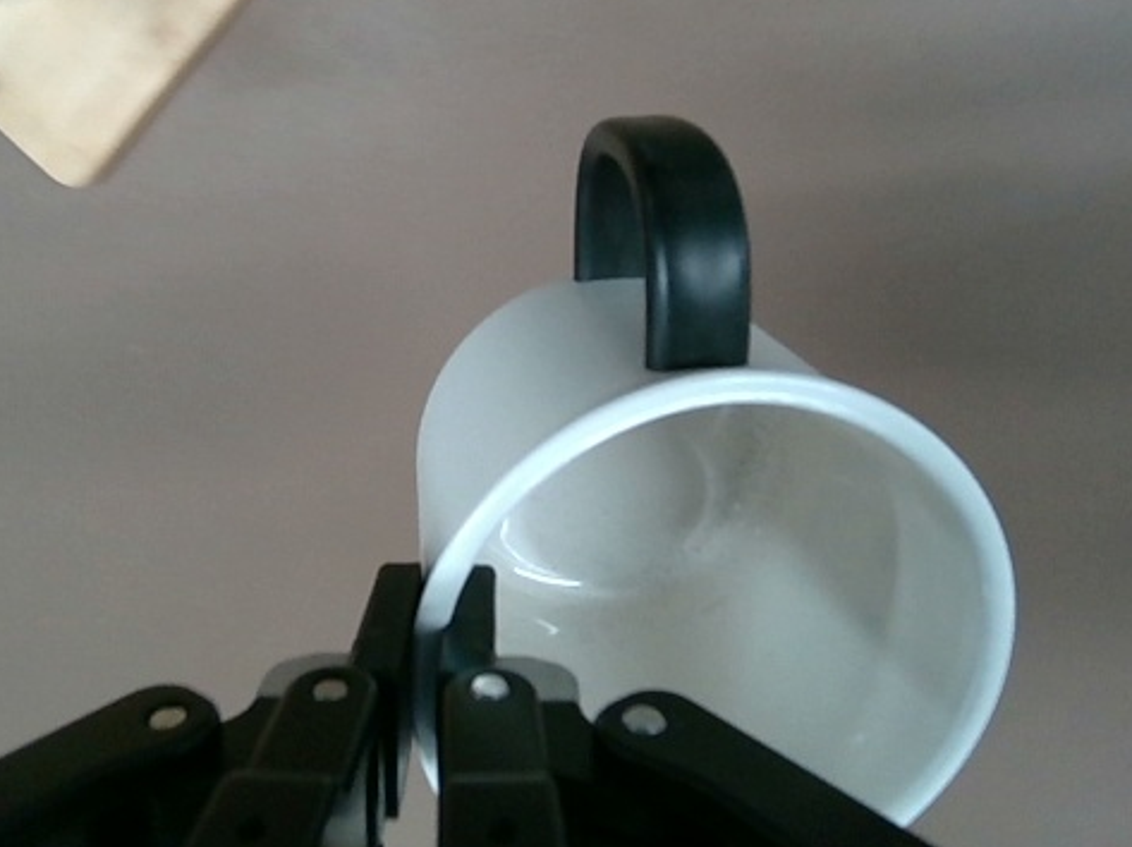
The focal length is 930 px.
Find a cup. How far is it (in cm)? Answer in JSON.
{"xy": [709, 522], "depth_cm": 21.9}
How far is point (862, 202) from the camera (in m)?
0.443
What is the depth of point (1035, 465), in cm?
46.6
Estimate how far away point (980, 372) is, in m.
0.457
